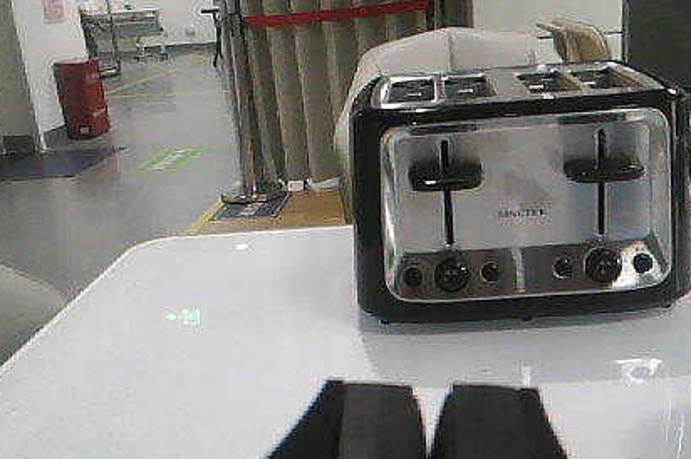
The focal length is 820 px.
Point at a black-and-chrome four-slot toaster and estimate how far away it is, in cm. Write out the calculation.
Pixel: (522, 191)
Edges: (352, 198), (689, 184)
Size in the image = sqrt((689 - 352)^2 + (198 - 184)^2) = 337 px
True size ≈ 25.2 cm
Depth = focal length * true size / size in the image = 820 * 25.2 / 337 = 61.3 cm
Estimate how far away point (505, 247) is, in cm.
62.7
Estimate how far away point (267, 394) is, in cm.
56.5
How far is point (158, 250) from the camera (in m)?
0.888
